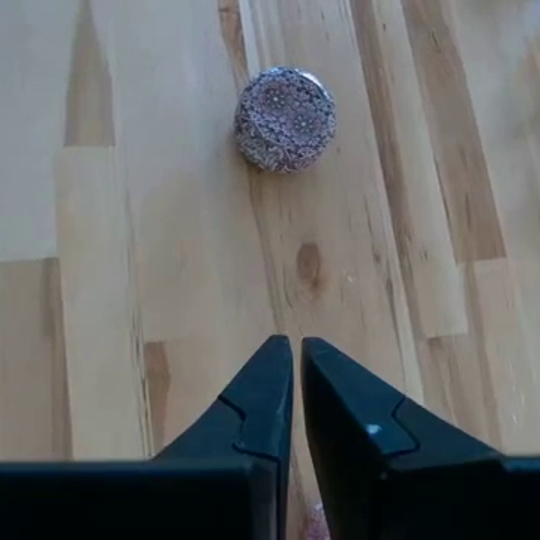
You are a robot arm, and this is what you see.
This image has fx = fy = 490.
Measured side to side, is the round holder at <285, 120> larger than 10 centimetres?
No
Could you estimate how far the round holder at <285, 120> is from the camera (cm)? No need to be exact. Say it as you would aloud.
Thirty centimetres
